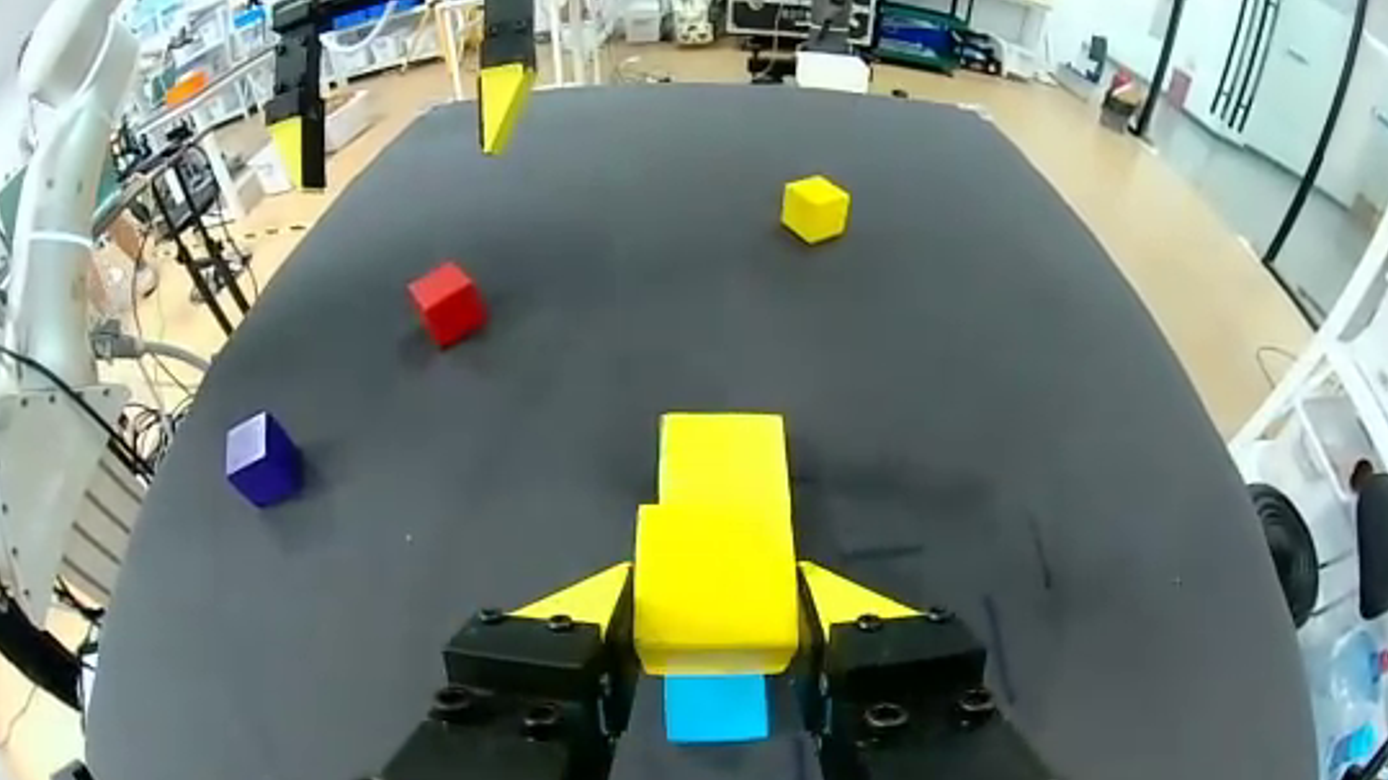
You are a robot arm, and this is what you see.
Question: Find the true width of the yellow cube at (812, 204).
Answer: 0.042 meters

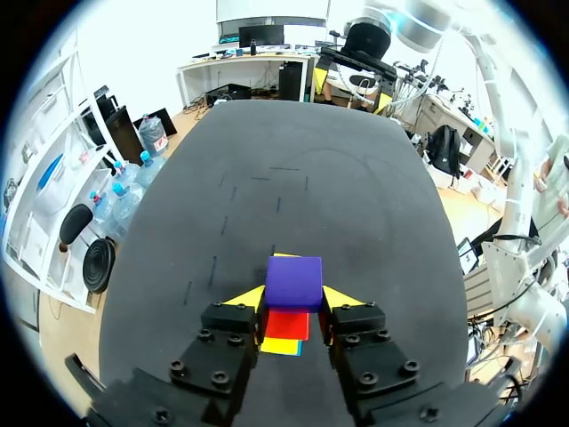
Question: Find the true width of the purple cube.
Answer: 0.032 meters

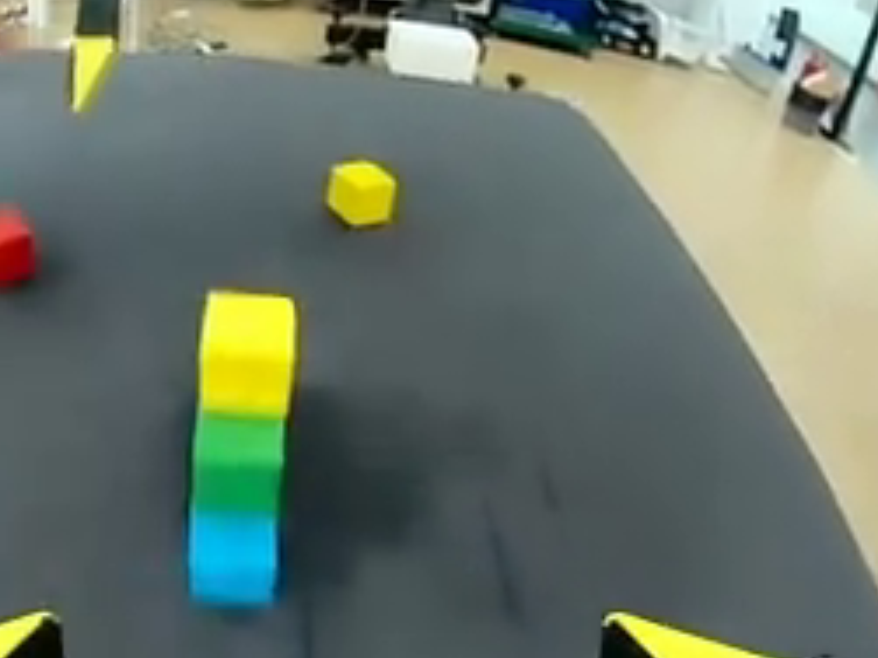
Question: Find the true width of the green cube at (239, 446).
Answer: 0.030 meters

